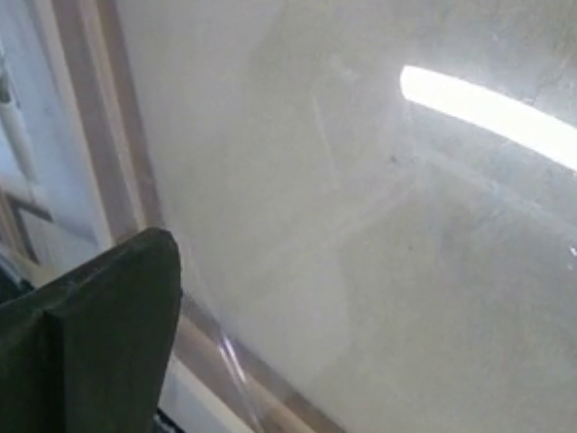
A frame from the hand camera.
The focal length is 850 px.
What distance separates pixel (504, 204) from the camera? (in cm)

About 18 cm.

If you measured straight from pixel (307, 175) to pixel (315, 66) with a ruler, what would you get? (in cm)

Roughly 4 cm.

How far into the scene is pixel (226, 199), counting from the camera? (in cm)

It's about 30 cm away.

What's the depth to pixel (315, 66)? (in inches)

That's 9 in.

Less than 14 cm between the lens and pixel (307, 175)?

No.

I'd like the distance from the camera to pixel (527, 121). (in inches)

Somewhere near 6 in.

